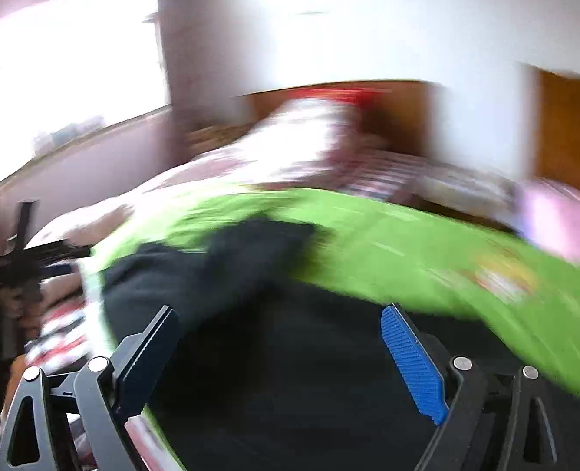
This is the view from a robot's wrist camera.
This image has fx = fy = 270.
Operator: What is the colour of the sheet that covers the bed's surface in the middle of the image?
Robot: The sheet is bright green.
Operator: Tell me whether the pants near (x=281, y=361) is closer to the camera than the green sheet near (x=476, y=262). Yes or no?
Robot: Yes.
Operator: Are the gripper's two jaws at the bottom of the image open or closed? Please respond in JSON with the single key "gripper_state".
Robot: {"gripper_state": "open"}
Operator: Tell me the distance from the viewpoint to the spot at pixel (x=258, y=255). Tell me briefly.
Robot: Around 0.382 m.
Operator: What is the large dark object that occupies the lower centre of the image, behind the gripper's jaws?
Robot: It is a dark piece of fabric that appears to be a garment, possibly a pair of trousers.
